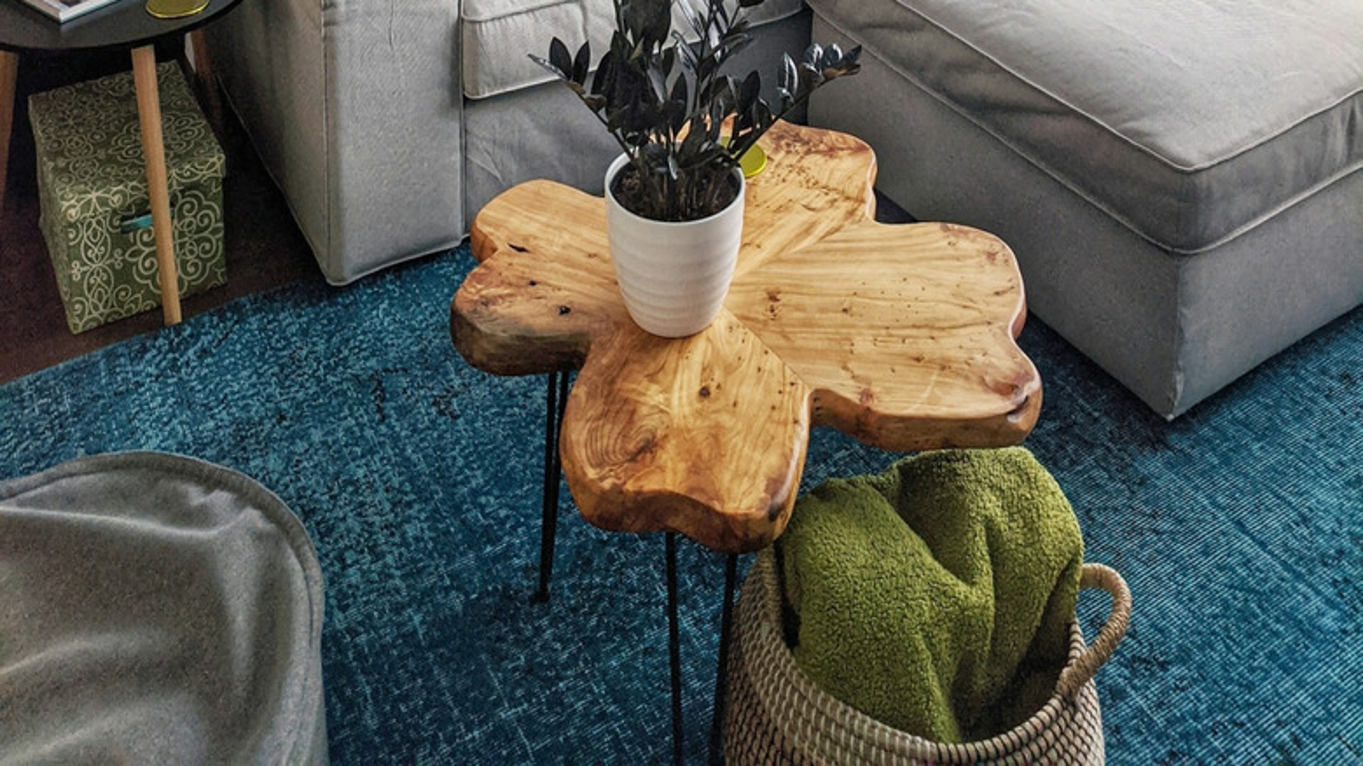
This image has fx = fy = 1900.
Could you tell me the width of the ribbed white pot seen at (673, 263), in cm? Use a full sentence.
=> The breadth of the ribbed white pot seen at (673, 263) is about 14.3 cm.
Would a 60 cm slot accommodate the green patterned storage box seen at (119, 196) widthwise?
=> Yep
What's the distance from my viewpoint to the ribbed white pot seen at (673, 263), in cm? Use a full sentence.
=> Along the camera's viewing axis, the ribbed white pot seen at (673, 263) is 189.8 cm out.
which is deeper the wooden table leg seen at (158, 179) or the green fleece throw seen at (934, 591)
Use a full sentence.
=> Out of the wooden table leg seen at (158, 179) and the green fleece throw seen at (934, 591), the one further from the camera is the wooden table leg.
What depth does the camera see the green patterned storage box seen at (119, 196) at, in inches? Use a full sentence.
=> The green patterned storage box seen at (119, 196) lies at roughly 102.3 in from the camera.
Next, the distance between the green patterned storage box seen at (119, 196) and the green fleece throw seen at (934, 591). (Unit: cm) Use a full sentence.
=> The direct distance between the green patterned storage box seen at (119, 196) and the green fleece throw seen at (934, 591) works out to 129.3 cm.
